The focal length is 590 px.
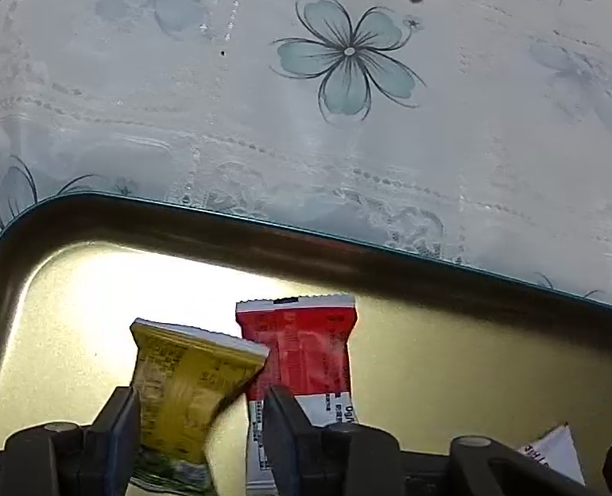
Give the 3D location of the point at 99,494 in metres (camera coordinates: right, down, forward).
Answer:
(-0.037, 0.046, 0.097)

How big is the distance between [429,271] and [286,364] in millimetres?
67

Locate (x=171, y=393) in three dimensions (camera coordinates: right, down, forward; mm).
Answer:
(-47, 52, 204)

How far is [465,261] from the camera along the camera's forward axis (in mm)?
269

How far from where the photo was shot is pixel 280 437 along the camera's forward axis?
0.416 ft

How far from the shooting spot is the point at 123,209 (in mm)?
218

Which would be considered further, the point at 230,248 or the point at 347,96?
the point at 347,96

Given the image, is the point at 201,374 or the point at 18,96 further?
the point at 18,96

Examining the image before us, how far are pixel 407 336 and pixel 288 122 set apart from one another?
0.365 ft

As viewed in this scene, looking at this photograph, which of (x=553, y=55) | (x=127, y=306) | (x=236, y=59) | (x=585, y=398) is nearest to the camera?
(x=127, y=306)

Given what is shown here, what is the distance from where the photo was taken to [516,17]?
0.330 metres

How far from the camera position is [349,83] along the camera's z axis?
0.288 metres

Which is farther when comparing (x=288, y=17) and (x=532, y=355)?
(x=288, y=17)

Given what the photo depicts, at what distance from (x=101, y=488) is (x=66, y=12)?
25.9cm

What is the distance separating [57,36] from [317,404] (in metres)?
0.216

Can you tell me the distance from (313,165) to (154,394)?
125mm

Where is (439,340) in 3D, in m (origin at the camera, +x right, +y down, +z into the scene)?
(0.058, 0.039, 0.248)

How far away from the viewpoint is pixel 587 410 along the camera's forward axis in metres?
0.250

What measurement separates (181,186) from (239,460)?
119 millimetres

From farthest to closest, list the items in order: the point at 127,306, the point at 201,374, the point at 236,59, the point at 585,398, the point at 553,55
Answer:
1. the point at 553,55
2. the point at 236,59
3. the point at 585,398
4. the point at 127,306
5. the point at 201,374

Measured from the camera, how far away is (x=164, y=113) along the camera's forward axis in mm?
264

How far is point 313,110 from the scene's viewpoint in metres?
0.279

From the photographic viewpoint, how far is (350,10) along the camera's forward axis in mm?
305
